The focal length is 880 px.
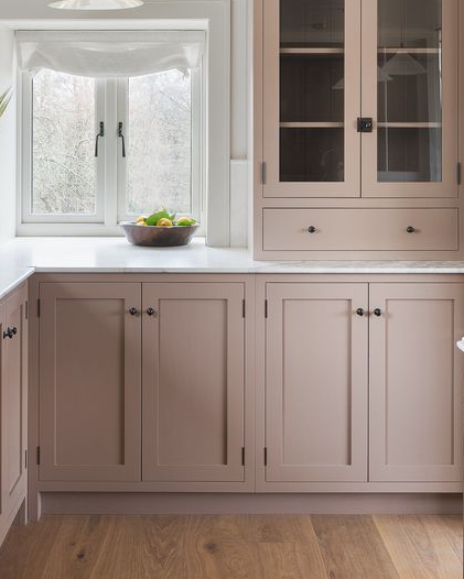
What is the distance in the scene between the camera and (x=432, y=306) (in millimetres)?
3170

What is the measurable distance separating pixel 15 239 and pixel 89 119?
63 centimetres

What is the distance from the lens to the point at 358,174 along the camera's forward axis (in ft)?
10.6

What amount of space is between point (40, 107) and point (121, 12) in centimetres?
60

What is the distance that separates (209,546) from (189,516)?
0.90 feet

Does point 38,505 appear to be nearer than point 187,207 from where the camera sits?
Yes

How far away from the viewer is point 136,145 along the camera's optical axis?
3.95 m

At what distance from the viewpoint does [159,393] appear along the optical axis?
3186mm

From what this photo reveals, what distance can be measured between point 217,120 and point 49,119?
0.83 meters

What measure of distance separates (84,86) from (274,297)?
1470mm

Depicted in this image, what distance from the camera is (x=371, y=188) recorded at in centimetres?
325

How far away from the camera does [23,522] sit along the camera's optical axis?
3196 millimetres

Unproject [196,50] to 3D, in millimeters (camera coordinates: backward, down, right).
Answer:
(-3769, -1035, -152)

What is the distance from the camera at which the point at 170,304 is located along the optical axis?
3150mm

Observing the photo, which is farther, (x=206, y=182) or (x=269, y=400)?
(x=206, y=182)

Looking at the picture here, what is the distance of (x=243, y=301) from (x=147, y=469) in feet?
2.29

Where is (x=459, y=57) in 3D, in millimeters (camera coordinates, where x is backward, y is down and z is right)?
(-3192, -848, 830)

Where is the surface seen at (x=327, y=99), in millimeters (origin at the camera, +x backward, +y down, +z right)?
(-3206, -696, 351)

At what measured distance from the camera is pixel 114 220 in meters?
3.98

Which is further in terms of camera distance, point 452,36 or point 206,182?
point 206,182

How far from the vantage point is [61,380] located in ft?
10.4
